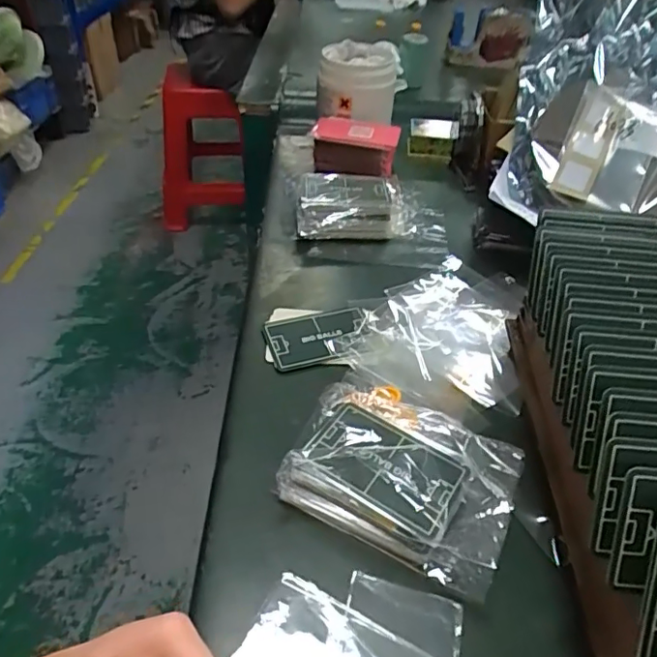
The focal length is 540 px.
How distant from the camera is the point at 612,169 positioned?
510mm

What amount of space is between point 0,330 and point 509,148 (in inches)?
57.40

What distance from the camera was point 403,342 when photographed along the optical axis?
16.23 inches

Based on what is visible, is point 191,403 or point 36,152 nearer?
point 191,403

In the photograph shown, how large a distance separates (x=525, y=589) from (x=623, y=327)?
146 millimetres

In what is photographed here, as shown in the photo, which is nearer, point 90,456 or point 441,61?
point 441,61

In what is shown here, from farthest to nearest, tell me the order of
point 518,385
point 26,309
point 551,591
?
1. point 26,309
2. point 518,385
3. point 551,591

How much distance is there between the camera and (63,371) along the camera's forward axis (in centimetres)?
140.5

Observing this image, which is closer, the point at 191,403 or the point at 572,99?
the point at 572,99

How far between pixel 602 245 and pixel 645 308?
61 millimetres

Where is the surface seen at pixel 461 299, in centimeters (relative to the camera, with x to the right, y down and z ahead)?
(10.9, -2.4, 44.6)

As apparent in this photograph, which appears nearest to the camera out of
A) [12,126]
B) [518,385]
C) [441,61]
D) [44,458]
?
[518,385]

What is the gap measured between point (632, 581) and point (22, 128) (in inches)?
93.21

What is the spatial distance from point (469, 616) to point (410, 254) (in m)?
0.331

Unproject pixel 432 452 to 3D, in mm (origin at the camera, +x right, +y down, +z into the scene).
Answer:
(60, 71, 314)

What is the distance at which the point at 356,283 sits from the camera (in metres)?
0.467

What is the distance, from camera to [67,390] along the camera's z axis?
133.7 centimetres

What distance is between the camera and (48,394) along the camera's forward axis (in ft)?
4.317

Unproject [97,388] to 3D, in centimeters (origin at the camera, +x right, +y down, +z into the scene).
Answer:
(-58.0, 15.0, 136.7)

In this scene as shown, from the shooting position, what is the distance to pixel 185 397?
136.2 cm

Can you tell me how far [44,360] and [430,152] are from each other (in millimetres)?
1176

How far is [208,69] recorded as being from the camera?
5.934 feet

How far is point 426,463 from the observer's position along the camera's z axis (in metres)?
0.309
